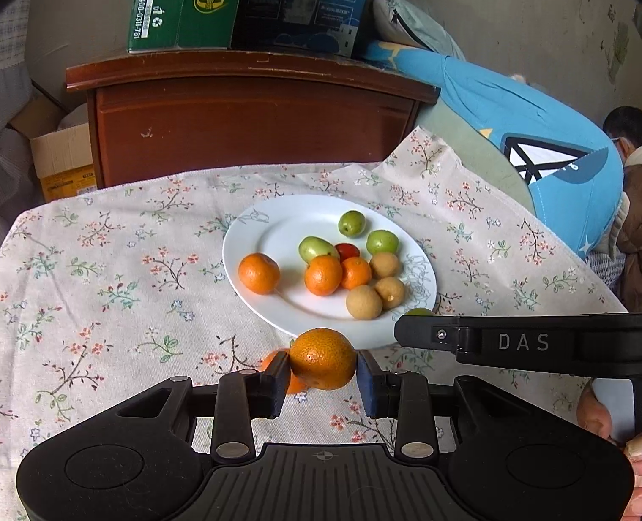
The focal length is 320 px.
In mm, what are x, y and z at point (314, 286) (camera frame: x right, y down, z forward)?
(-5, 20, 251)

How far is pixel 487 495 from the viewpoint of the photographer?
0.130ft

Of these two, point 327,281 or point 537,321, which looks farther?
point 327,281

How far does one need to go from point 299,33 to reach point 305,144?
0.278m

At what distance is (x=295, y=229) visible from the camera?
329 mm

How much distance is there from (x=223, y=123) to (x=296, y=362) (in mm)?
316

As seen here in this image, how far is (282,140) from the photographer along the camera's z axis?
1.303 feet

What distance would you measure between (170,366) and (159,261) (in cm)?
11.2

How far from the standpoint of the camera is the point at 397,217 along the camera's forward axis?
39.1 centimetres

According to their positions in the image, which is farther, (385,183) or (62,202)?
(385,183)

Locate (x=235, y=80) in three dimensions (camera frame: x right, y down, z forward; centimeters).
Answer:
(-9.8, -20.8, 31.0)

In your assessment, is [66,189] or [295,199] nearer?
[295,199]

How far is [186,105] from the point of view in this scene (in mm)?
308

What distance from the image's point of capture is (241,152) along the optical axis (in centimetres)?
38.5

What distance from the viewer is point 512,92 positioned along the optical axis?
0.996ft

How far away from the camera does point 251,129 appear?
0.368 m

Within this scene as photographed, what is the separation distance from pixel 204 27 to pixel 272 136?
17.4cm

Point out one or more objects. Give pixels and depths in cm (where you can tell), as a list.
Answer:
- brown wooden cabinet [249,121]: 35.9 cm
- white plate [279,231]: 32.0 cm
- orange mandarin [322,357]: 13.8 cm
- blue cushion [536,146]: 29.2 cm
- cardboard box [60,159]
- person [638,201]
